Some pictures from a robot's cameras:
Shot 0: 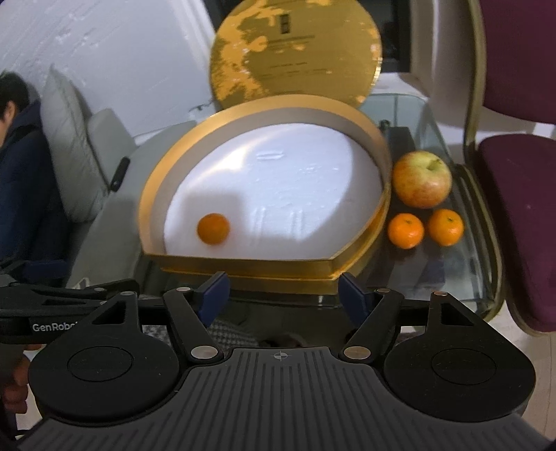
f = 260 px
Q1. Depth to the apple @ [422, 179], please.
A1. 11.2 inches.

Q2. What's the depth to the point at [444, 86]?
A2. 17.7 inches.

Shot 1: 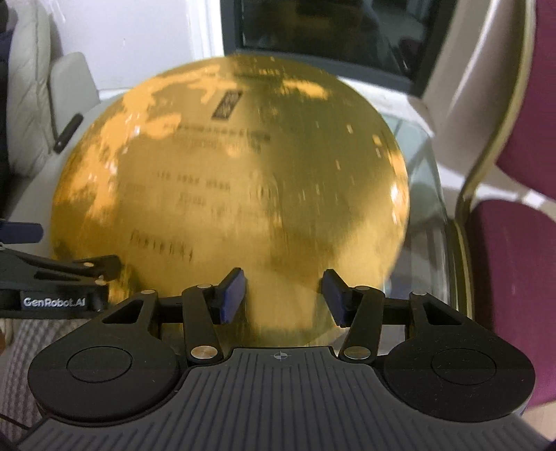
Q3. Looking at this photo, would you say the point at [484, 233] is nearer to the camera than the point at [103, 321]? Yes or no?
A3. No.

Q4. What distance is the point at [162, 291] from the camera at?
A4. 6.3 inches.

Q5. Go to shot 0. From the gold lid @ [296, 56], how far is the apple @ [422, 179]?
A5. 13.6 inches.

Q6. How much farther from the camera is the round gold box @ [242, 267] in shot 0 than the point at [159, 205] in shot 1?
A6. 3.0 inches.

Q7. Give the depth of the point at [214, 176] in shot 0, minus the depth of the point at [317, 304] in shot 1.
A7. 11.3 inches.

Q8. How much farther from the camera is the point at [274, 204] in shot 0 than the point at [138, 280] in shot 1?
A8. 8.2 inches.

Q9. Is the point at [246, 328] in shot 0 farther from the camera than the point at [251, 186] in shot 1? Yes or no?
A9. Yes.

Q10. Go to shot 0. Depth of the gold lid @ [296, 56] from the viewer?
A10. 17.1 inches.

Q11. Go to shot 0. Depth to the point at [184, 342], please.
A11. 2.4 inches.

